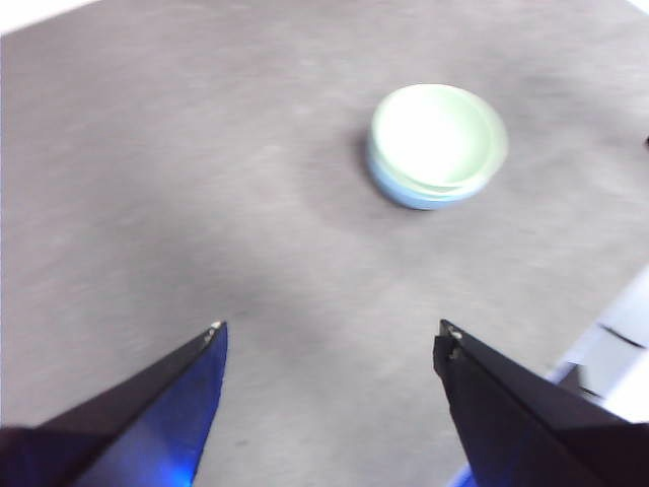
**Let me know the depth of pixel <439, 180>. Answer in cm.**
57.6 centimeters from the camera.

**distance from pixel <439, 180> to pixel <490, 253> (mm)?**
That's roughly 109 millimeters.

